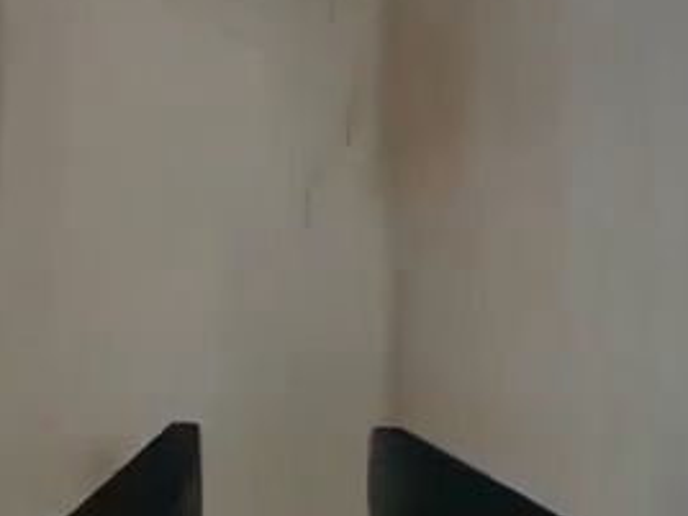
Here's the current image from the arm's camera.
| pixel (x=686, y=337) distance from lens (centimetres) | 22.6 |
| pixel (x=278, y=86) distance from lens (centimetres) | 23.6 |
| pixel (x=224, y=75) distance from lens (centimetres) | 23.7 |
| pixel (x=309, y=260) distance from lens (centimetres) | 22.8 |
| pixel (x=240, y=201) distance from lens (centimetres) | 23.1 |
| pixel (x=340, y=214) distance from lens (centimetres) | 23.1 |
